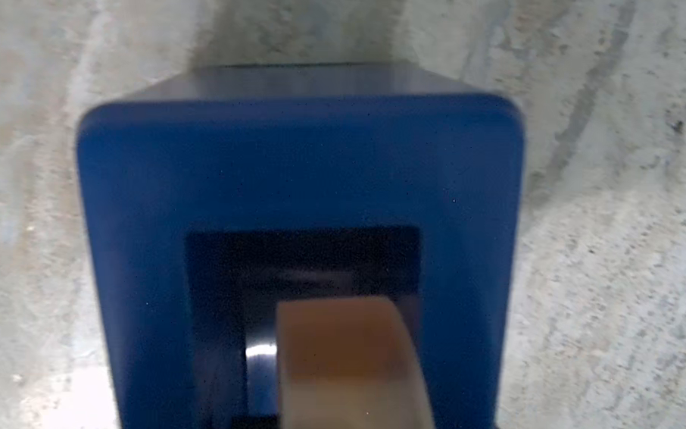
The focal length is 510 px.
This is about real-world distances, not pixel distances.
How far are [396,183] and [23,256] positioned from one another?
0.118 metres

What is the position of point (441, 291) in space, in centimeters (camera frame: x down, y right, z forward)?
(0.9, 1.2, 6.9)

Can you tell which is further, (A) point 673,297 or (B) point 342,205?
(A) point 673,297

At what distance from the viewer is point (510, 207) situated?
0.066 metres

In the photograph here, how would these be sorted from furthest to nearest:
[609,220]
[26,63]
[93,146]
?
[609,220], [26,63], [93,146]

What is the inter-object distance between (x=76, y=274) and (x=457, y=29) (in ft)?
0.386

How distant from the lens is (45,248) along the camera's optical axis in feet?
0.441

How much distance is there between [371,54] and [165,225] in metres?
0.080

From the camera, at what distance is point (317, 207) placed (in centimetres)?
6.4

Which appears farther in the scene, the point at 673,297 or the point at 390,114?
the point at 673,297

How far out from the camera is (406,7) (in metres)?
0.123

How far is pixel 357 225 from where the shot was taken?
65mm

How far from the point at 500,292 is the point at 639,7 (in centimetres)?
9.7

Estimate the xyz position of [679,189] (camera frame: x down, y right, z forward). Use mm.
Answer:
(-7, 87, 141)

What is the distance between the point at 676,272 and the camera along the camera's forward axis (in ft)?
0.485

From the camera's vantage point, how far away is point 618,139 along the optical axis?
0.136m

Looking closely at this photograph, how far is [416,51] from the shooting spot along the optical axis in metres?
0.126

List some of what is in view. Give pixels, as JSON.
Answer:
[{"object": "brownish tape roll", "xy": [351, 414]}]
